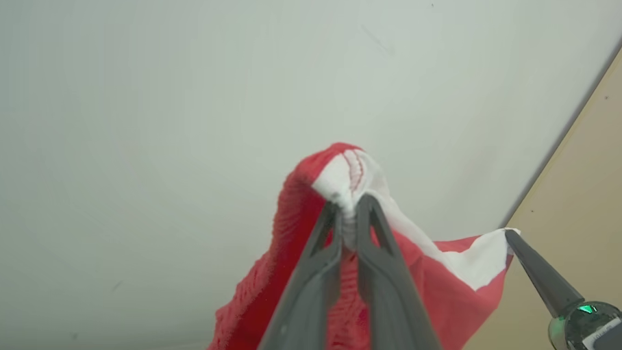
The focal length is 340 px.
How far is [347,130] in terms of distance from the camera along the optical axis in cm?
63.2

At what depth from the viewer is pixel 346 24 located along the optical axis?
53.6cm

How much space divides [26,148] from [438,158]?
0.722 m

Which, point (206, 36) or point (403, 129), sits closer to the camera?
point (206, 36)

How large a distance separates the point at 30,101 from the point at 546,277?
1.790ft

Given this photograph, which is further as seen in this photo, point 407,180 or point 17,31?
point 407,180

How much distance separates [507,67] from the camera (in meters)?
0.711

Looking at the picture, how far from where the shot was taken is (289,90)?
1.766ft

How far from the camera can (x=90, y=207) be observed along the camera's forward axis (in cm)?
45.6

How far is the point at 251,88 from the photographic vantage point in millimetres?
504

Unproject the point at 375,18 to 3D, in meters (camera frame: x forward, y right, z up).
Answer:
(0.558, 0.108, 0.258)

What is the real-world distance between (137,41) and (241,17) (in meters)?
0.130

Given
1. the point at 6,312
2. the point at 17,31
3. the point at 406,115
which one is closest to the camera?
the point at 17,31

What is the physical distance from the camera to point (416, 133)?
0.736 m

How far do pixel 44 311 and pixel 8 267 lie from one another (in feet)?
0.280

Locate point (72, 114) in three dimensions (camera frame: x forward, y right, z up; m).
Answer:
(0.407, -0.272, 0.068)

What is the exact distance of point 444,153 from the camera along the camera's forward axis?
76.0 cm

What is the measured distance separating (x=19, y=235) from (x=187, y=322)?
12.02 inches

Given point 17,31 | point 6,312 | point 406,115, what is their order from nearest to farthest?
point 17,31 → point 6,312 → point 406,115

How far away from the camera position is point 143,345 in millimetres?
577

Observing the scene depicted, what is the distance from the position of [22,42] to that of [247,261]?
1.457 feet

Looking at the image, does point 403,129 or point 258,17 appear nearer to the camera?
point 258,17

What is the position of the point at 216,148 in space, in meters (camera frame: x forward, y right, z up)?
(0.517, -0.139, 0.039)
